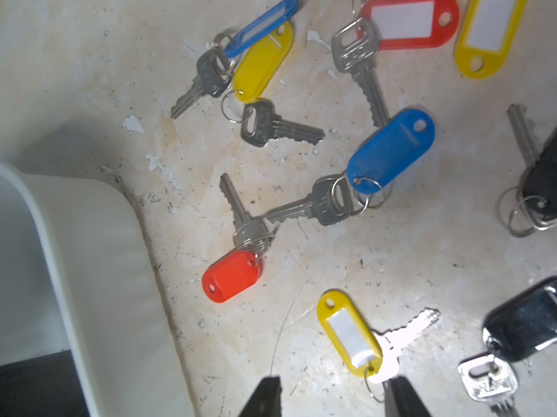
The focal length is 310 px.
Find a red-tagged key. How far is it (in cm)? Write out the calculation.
Position in the image: (233, 272)
Opposite edges: (221, 258), (242, 290)
Apparent size = √((242 - 221)² + (290 - 258)²) = 38 px
True size ≈ 2.3 cm
Depth = focal length · true size / apparent size = 310 · 2.3 / 38 = 18.8 cm
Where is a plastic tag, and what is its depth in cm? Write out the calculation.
Position in the image: (401, 142)
Opposite edges: (375, 133), (406, 168)
Apparent size = √((406 - 375)² + (168 - 133)²) = 47 px
True size ≈ 2.2 cm
Depth = focal length · true size / apparent size = 310 · 2.2 / 47 = 14.5 cm
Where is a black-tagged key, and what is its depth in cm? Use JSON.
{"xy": [529, 323], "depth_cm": 14.5}
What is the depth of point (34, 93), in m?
0.25
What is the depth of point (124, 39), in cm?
21.3
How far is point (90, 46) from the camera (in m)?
0.22
